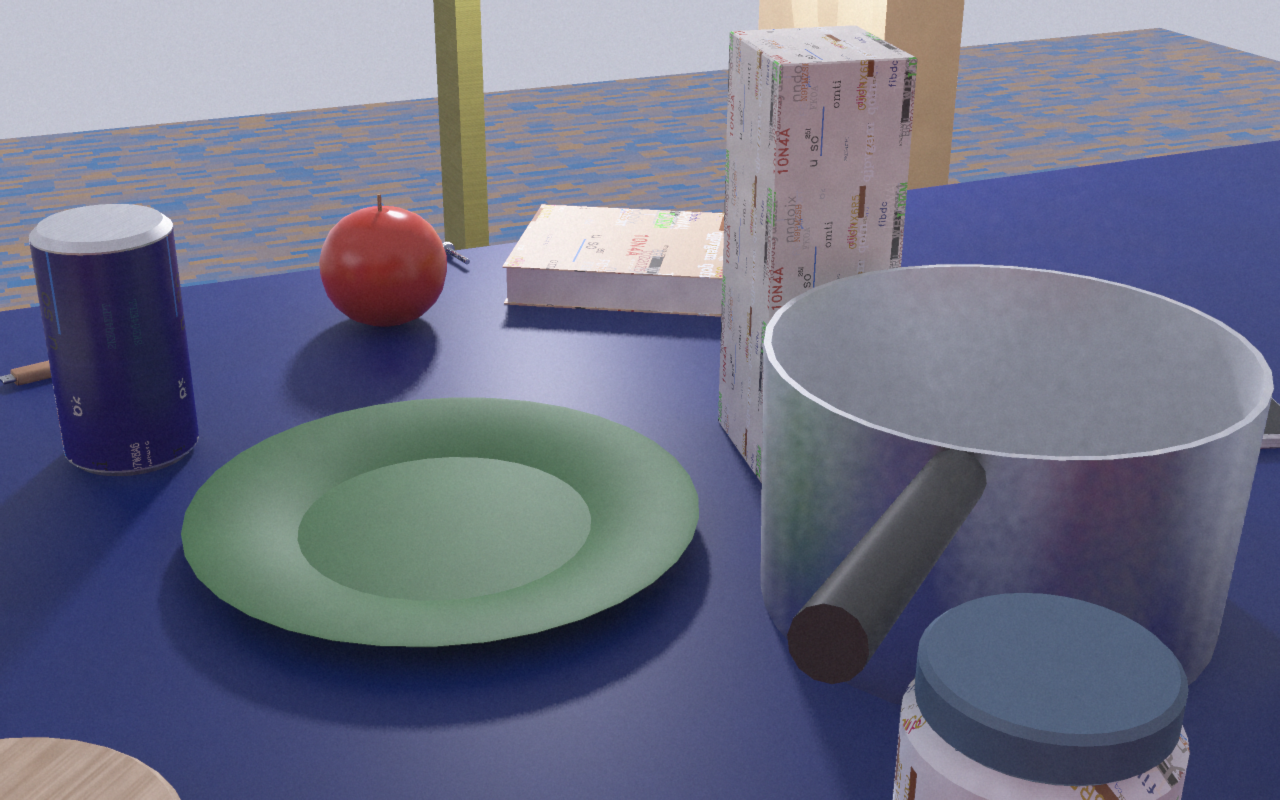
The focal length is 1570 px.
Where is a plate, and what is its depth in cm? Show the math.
Pixel: (440, 521)
Endpoints: (183, 544), (697, 499)
Size in pixels = sqrt((697 - 183)**2 + (544 - 499)**2) = 516 px
True size ~ 23.1 cm
Depth = focal length * true size / size in pixels = 1570 * 23.1 / 516 = 70.3 cm
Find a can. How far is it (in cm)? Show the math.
Pixel: (115, 337)
Endpoints: (97, 205), (131, 474)
Size in pixels = sqrt((131 - 97)**2 + (474 - 205)**2) = 271 px
True size ~ 13.2 cm
Depth = focal length * true size / size in pixels = 1570 * 13.2 / 271 = 76.5 cm
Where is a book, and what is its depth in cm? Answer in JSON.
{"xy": [619, 261], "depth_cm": 99.1}
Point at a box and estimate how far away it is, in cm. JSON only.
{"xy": [805, 186], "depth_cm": 71.3}
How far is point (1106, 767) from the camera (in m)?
0.366
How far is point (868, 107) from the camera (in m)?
0.705
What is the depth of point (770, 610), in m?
0.664
